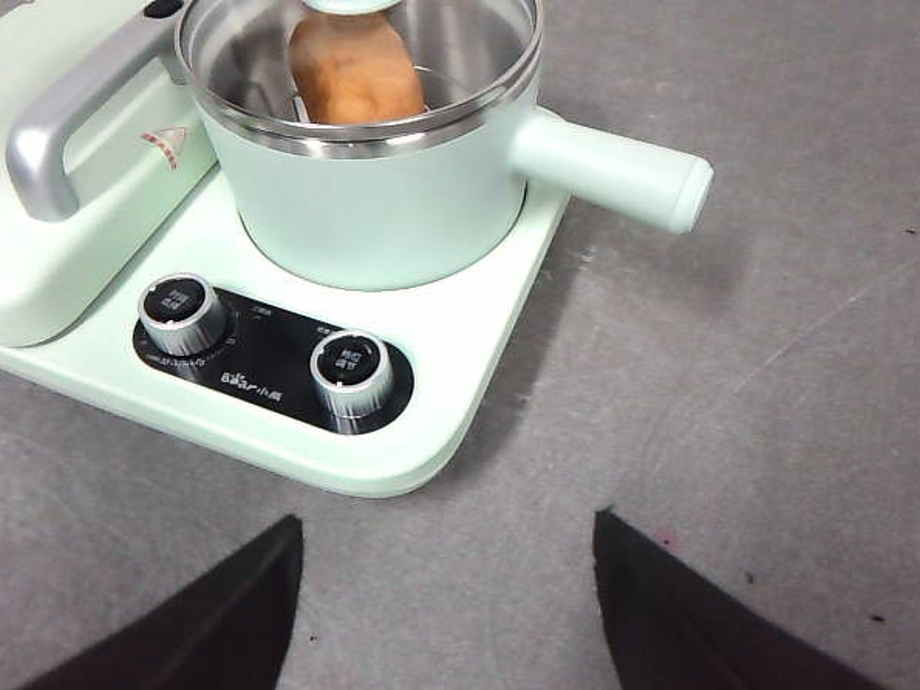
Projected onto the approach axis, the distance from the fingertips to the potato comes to 0.222 metres.
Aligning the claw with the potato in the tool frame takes 0.038 metres to the left and 0.083 metres up.
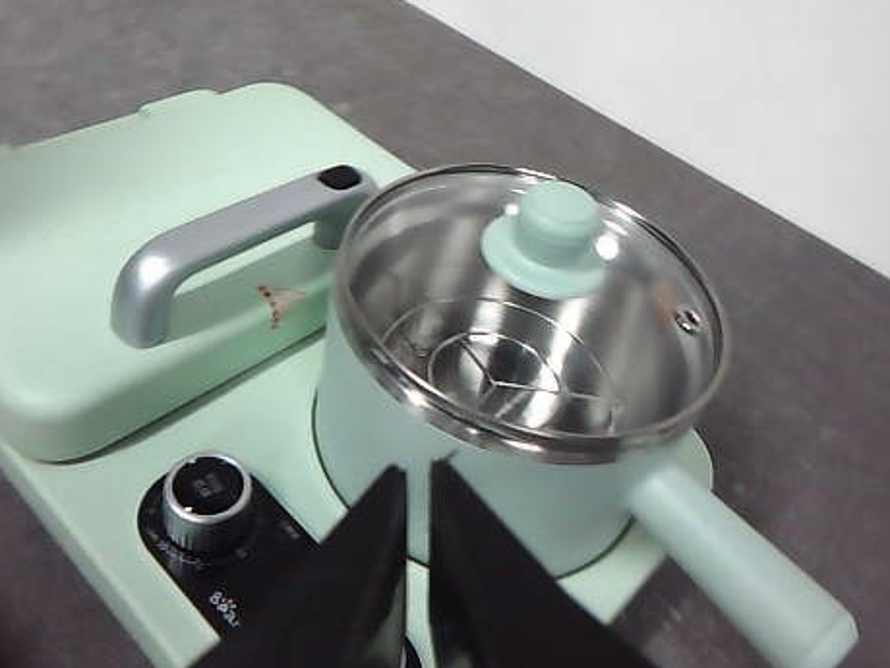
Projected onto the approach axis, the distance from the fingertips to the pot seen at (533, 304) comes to 0.214 metres.
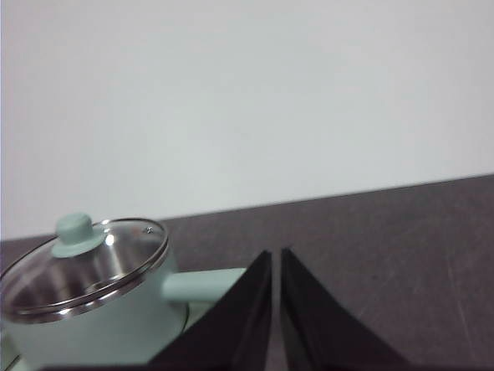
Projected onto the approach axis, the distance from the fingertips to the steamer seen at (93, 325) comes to 0.138 metres.
